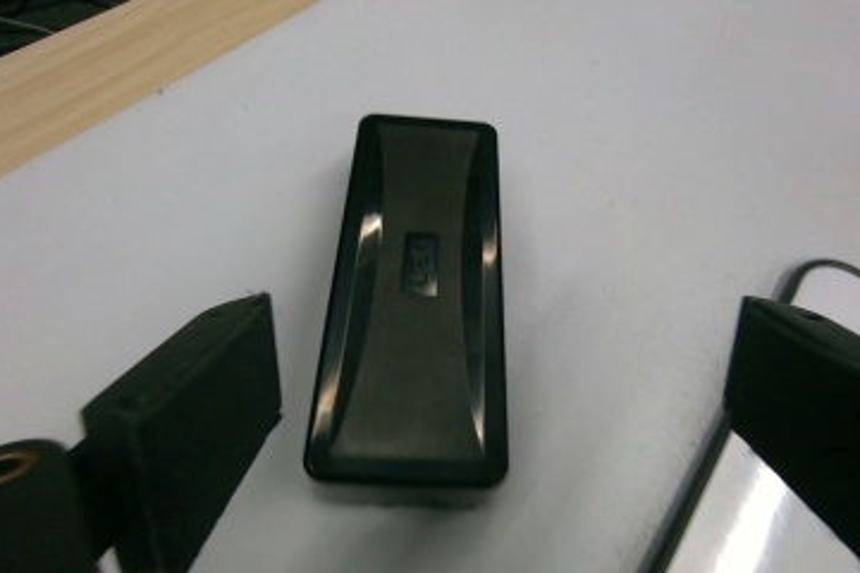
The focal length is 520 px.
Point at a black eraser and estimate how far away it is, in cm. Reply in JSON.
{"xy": [412, 297], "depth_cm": 14.6}
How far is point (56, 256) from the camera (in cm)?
17.5
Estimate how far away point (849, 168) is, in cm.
23.4
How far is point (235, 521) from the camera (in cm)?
13.9
